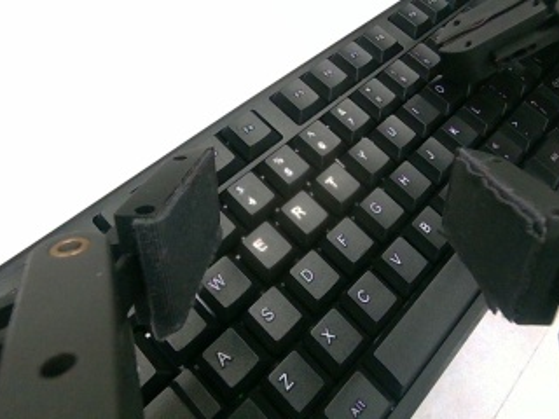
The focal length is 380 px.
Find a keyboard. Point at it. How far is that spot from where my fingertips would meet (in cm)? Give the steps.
Where the fingertips would meet: at (324, 193), depth ≈ 10.8 cm
Keyboard: at (339, 309), depth ≈ 13.0 cm
Forward = object depth - fingertip depth = 13.0 - 10.8 = 2.2 cm
Right of the fingertips ≈ 0.6 cm
Down from the fingertips ≈ 3.9 cm
Straight-line distance = √(forward² + right² + down²) = √(2.2² + 0.6² + 3.9²) = 4.5 cm
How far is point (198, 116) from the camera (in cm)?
17.9
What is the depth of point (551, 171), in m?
0.167
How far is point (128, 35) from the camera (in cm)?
19.6
